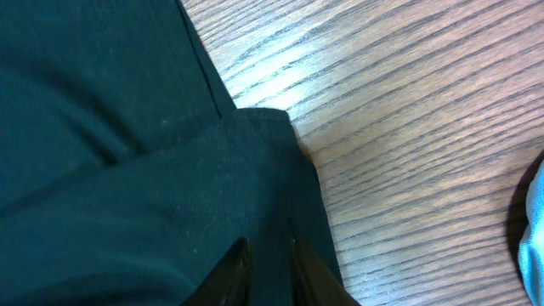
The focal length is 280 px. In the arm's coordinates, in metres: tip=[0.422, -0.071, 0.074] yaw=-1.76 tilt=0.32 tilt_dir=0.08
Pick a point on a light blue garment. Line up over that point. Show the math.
Light blue garment: at (535, 203)
Where the gripper would land: (280, 193)
Offset right in the picture ~ 0.134 m
Offset up in the picture ~ 0.003 m
Picture right, in the arm's axes = (cos(yaw), sin(yaw)) = (cos(-1.76), sin(-1.76)) = (-0.188, -0.982)
Picture up, in the arm's axes = (-sin(yaw), cos(yaw)) = (0.982, -0.188)
Move = offset right * picture right + offset up * picture up = 0.134 * (-0.188, -0.982) + 0.003 * (0.982, -0.188) = (-0.022, -0.132) m
Target = tip + move = (0.422, -0.071) + (-0.022, -0.132) = (0.400, -0.203) m
Length of the move = sqrt((-0.022)**2 + (-0.132)**2) = 0.134 m
Lined up to begin with (within 0.02 m)? 0.134 >= 0.02, so no
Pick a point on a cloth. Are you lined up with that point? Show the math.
Cloth: at (151, 173)
Where the gripper would land: (280, 193)
Offset right in the picture ~ -0.085 m
Offset up in the picture ~ 0.009 m
Picture right, in the arm's axes = (cos(yaw), sin(yaw)) = (cos(-1.76), sin(-1.76)) = (-0.188, -0.982)
Picture up, in the arm's axes = (-sin(yaw), cos(yaw)) = (0.982, -0.188)
Move = offset right * picture right + offset up * picture up = -0.085 * (-0.188, -0.982) + 0.009 * (0.982, -0.188) = (0.025, 0.082) m
Target = tip + move = (0.422, -0.071) + (0.025, 0.082) = (0.447, 0.011) m
Length of the move = sqrt(0.025**2 + 0.082**2) = 0.086 m
Lined up (within 0.02 m)? 0.086 >= 0.02, so no
